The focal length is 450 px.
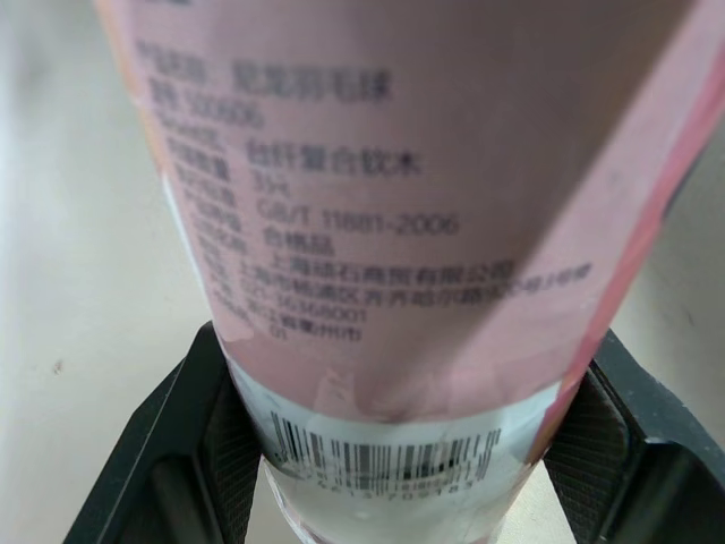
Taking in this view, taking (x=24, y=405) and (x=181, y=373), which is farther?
(x=24, y=405)

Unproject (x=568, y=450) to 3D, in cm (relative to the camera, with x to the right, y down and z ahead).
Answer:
(3.2, 2.8, 6.9)

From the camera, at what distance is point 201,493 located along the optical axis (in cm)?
6.0

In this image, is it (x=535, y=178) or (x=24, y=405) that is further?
(x=24, y=405)

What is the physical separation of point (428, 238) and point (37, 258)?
164 millimetres

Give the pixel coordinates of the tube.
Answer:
[374,204]

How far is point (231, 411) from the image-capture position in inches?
2.60

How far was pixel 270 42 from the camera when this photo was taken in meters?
0.036

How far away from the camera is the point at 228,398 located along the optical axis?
2.58 inches

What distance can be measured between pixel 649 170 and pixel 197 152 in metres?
0.047

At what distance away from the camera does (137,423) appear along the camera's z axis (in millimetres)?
61

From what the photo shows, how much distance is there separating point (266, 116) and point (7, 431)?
0.156 meters

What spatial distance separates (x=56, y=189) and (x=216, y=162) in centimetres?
15.3

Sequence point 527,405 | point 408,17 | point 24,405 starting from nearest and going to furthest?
point 408,17 < point 527,405 < point 24,405

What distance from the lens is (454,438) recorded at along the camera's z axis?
5.5cm

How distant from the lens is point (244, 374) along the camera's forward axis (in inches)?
2.35

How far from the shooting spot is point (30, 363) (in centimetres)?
14.2

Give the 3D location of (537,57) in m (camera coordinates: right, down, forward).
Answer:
(0.014, -0.017, 0.035)
